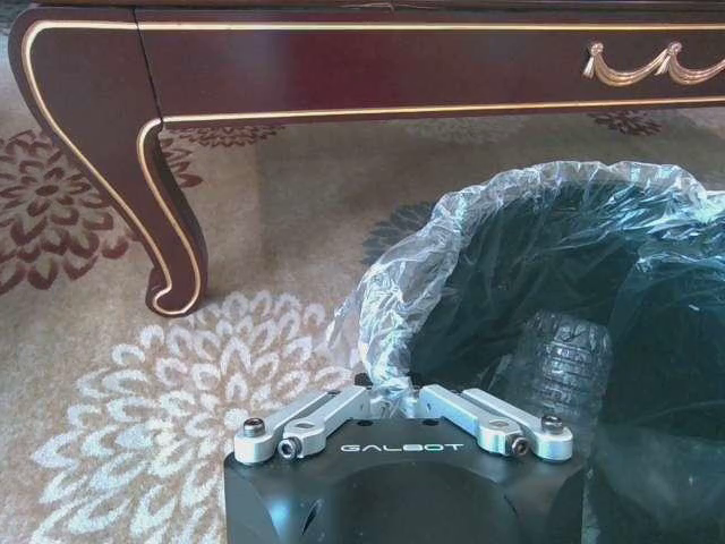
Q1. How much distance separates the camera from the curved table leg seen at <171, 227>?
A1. 58.1cm

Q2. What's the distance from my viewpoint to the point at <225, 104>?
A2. 48.2cm

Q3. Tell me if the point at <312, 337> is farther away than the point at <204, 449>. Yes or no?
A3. yes

